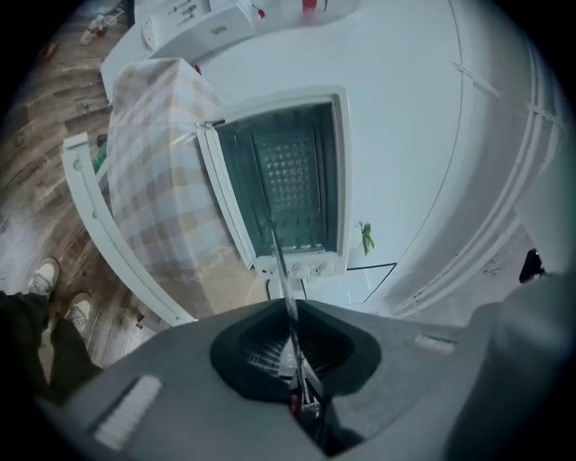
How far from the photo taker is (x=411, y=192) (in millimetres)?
825

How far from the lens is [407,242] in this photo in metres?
1.231

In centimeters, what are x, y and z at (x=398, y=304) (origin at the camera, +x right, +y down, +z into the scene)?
(207.5, 137.5, 197.5)

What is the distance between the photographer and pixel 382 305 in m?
2.495

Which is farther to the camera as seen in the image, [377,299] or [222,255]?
[377,299]

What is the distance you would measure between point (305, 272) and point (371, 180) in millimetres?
839

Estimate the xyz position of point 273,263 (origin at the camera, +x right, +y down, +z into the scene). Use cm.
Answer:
(-4.0, 8.0, 34.3)

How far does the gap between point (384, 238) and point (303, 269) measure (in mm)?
1260

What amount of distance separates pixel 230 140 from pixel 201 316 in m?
0.352

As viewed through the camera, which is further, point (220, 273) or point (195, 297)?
point (220, 273)

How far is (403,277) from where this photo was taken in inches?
72.54

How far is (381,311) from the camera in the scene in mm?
2414

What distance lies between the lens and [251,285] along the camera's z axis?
0.420 metres

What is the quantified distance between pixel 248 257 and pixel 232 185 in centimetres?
18.3

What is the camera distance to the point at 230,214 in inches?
10.98

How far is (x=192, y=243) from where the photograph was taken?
0.647 ft

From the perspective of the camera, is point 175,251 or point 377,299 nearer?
point 175,251

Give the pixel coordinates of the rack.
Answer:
(290,176)
